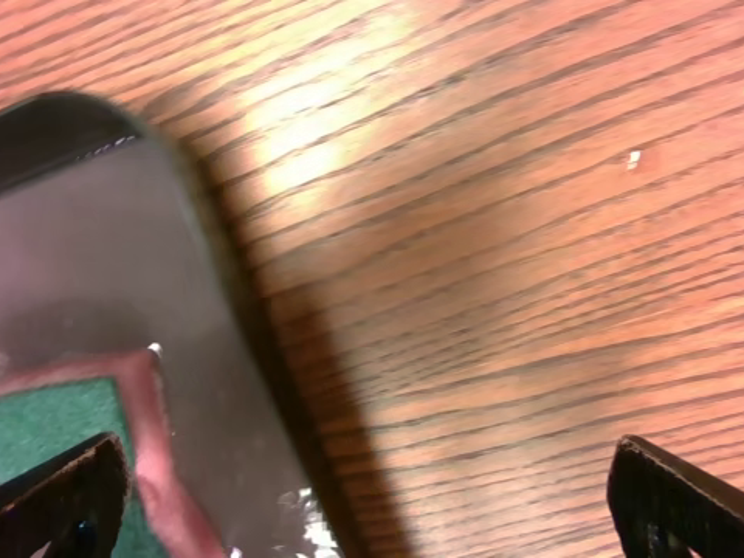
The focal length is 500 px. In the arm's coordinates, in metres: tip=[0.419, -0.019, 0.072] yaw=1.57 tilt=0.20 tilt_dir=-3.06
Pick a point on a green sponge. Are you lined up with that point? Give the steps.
Green sponge: pixel (20, 427)
Spot straight below the gripper: (371, 327)
Offset right in the picture ≈ -0.104 m
Offset up in the picture ≈ -0.023 m
Picture right, in the arm's axes = (cos(yaw), sin(yaw)) = (cos(1.57), sin(1.57)) = (0.001, 1.000)
Picture up, in the arm's axes = (-sin(yaw), cos(yaw)) = (-1.000, 0.001)
Move = offset right × picture right + offset up × picture up = -0.104 × (0.001, 1.000) + (-0.023) × (-1.000, 0.001) = (0.023, -0.104) m
New position = tip + move = (0.419, -0.019) + (0.023, -0.104) = (0.442, -0.123) m
Length of the move = √(0.023² + (-0.104)²) = 0.107 m
Lined up (within 0.02 m)? 0.107 ≥ 0.02, so no
